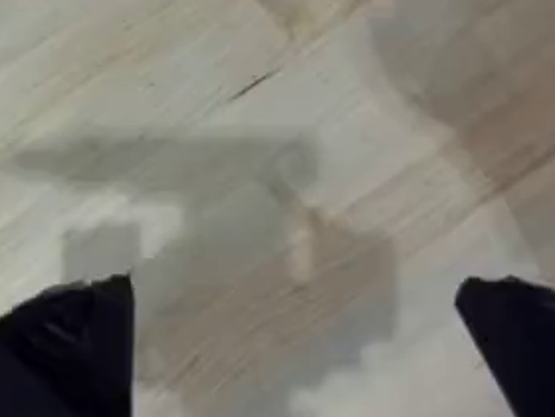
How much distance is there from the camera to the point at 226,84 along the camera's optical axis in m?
0.432

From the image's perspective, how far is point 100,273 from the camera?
16.20 inches

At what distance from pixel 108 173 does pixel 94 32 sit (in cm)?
8.4

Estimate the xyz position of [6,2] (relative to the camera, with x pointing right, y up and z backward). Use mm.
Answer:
(-159, 122, -410)

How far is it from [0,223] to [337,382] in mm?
219

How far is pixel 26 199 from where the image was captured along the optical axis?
15.98 inches

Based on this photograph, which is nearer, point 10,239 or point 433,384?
point 10,239

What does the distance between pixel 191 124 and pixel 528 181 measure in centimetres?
20.0

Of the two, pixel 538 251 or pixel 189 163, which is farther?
pixel 538 251

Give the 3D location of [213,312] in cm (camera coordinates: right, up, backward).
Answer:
(-3.8, -6.1, -42.2)

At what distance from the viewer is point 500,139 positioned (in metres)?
0.460

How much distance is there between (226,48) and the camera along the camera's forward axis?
0.433m

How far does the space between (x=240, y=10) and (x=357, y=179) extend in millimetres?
121

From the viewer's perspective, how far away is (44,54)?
41.3 cm

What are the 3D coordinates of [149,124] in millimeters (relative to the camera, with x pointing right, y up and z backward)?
(-75, 50, -422)

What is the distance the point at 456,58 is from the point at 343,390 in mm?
205

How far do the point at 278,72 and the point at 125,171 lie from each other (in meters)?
0.107

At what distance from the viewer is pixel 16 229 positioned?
40.4 centimetres

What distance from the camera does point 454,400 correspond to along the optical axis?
17.56 inches

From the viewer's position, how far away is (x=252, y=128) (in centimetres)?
43.3
